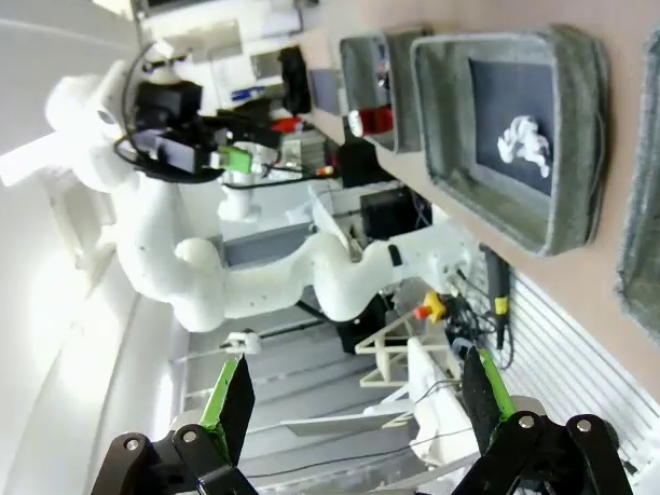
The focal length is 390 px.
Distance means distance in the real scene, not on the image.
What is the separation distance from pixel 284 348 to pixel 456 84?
4143 millimetres

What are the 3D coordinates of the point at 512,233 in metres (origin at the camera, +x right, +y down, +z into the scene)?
(0.208, -0.017, 0.417)

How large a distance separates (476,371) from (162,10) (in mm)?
6606

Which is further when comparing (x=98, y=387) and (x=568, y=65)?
(x=98, y=387)

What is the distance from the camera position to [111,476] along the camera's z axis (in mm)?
75

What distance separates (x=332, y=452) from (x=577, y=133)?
3711mm

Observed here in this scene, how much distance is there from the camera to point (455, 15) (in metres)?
0.49

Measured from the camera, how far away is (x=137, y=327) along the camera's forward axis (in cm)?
322.2

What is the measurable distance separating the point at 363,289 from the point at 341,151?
1188mm

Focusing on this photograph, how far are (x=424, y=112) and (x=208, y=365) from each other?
4.09m

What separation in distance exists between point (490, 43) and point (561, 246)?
270 mm

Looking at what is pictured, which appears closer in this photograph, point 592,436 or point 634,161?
point 592,436

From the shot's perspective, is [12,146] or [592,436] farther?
[12,146]

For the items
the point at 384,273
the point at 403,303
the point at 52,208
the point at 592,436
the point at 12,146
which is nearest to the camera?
the point at 592,436

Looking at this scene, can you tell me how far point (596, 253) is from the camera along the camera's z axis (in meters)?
0.36

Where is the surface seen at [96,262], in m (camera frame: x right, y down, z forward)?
(-1.790, 0.104, 2.671)

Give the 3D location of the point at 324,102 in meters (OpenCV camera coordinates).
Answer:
(-0.031, -0.797, 2.085)

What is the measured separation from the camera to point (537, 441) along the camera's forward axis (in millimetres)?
83

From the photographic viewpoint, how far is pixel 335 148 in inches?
79.49

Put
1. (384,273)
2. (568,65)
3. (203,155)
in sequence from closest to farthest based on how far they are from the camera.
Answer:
(568,65)
(203,155)
(384,273)

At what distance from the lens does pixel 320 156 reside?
231.9cm

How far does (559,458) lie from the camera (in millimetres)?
79

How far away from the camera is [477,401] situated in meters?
0.12
